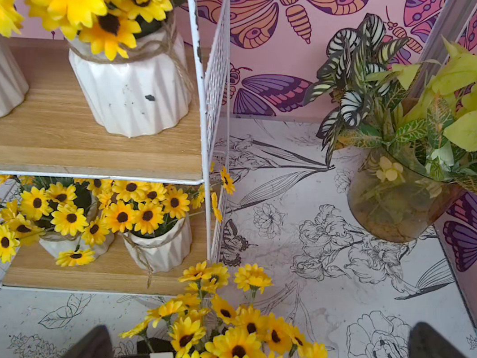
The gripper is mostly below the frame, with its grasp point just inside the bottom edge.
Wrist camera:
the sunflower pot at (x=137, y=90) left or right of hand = left
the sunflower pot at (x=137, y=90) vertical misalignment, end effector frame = 0.03 m up
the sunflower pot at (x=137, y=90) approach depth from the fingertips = 0.17 m
